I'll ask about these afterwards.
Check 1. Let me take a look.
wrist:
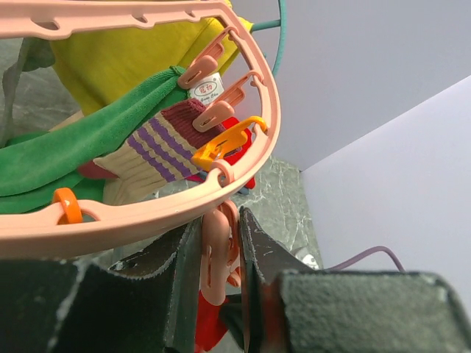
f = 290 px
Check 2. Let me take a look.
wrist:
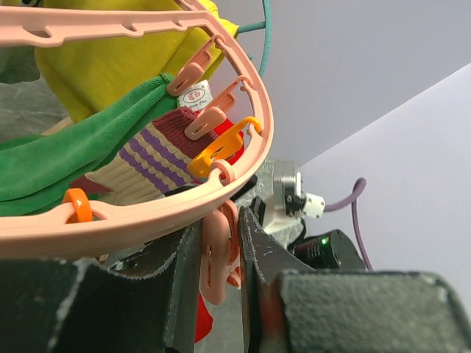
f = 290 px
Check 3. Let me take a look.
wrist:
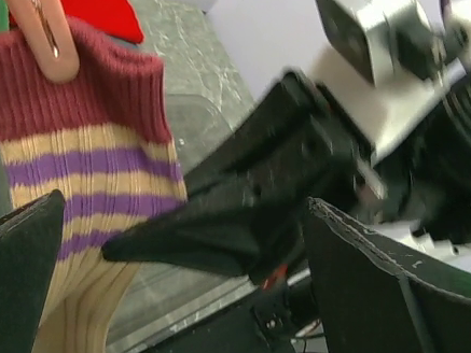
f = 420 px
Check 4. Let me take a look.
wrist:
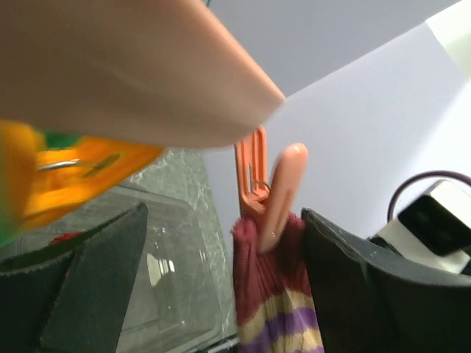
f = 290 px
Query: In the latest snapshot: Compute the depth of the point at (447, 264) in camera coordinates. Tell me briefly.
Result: Somewhere near 20.5 cm.
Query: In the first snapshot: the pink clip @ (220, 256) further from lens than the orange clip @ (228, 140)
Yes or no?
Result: No
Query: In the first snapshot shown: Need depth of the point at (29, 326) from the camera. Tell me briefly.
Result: Maybe 3.0 cm.
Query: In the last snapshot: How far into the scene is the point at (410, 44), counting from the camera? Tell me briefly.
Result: Around 91.9 cm.
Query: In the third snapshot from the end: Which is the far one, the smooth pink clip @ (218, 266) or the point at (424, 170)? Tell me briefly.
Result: That's the point at (424, 170).
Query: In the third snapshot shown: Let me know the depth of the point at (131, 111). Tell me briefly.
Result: I'd say 16.2 cm.
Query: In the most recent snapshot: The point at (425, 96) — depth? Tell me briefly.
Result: The depth is 85.8 cm.
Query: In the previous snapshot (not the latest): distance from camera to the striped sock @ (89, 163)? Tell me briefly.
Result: Roughly 17.1 cm from the viewpoint.
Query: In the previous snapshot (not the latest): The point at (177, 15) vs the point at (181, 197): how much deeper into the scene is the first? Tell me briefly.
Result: 81.1 cm more distance.
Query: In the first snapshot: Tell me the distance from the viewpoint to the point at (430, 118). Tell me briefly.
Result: 85.1 cm from the camera.
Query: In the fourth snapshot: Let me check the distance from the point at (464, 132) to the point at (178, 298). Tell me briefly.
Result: I'd say 87.8 cm.
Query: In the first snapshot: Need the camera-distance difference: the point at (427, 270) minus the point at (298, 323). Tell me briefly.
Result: The point at (427, 270) sits 71.5 cm further back.
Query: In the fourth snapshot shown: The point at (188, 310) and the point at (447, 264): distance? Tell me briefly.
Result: Around 60.7 cm, point to point.
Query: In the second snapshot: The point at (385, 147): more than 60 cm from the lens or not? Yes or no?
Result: Yes
